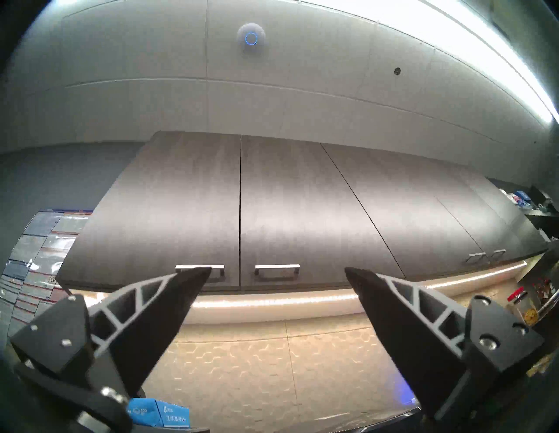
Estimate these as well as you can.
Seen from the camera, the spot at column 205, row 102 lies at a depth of 1.56 metres.
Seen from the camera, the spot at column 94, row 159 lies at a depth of 1.43 metres.
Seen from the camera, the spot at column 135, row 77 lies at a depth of 1.33 metres.
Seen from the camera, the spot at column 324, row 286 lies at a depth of 0.53 metres.
